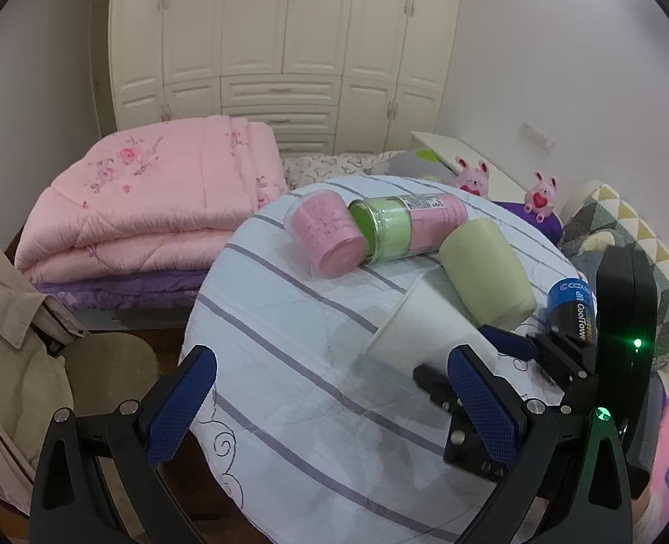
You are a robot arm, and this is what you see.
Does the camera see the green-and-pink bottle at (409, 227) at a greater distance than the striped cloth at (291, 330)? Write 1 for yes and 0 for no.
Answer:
1
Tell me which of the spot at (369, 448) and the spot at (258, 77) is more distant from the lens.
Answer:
The spot at (258, 77)
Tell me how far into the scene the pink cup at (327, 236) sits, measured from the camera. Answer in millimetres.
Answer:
247 mm
